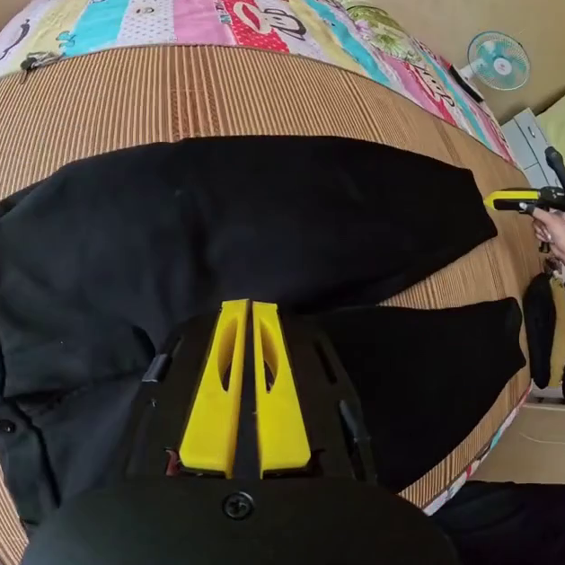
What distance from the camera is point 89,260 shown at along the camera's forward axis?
0.19 meters

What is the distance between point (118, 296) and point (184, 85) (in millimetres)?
312

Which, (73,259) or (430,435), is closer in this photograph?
(73,259)

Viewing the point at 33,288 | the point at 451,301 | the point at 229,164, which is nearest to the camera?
the point at 33,288

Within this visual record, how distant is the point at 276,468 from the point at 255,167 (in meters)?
0.28

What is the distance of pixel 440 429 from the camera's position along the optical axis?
1.011 feet

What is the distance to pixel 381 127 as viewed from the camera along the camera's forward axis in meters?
0.43

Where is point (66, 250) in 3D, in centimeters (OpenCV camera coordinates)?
(-19.6, -3.6, 18.0)

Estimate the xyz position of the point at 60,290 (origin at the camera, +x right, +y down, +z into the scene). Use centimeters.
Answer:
(-20.2, 0.2, 17.6)

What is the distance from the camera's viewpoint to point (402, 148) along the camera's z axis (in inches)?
17.43

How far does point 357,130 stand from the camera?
393 millimetres

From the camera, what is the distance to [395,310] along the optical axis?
314 millimetres

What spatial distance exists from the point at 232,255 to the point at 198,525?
0.722 feet

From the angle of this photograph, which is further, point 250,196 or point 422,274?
point 422,274

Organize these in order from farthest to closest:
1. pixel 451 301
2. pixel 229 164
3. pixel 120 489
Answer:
pixel 451 301, pixel 229 164, pixel 120 489

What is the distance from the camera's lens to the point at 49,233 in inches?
6.81

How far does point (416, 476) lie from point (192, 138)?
1.781 ft

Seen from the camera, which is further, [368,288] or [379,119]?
[379,119]

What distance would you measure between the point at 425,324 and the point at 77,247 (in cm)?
42.9

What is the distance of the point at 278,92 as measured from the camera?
1.137ft

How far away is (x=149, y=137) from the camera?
0.822ft

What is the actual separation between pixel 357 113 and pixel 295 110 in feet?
0.48

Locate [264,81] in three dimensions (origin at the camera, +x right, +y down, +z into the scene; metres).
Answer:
(-0.018, -0.329, 0.343)
